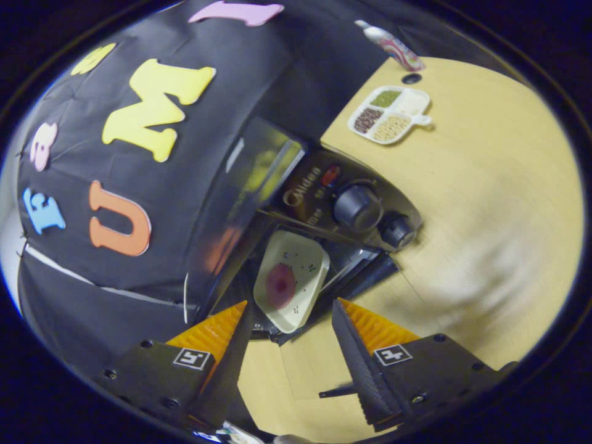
(1) What's nearer the camera in this picture, the point at 299,157 or the point at 400,106?
A: the point at 400,106
B: the point at 299,157
Solution: B
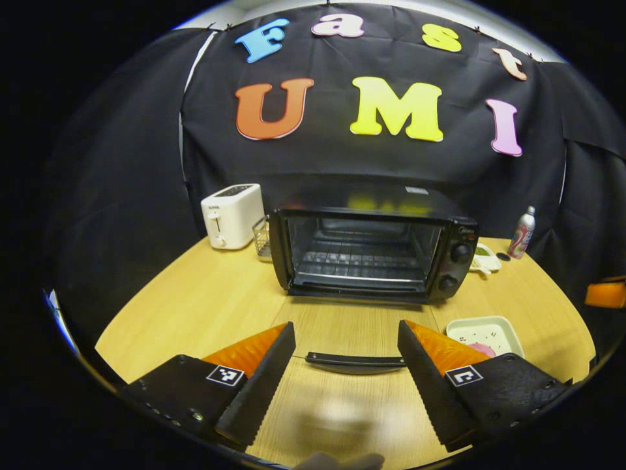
(2) What's nearer the camera in this picture, the point at 406,153 or the point at 180,288?
A: the point at 180,288
B: the point at 406,153
Solution: A
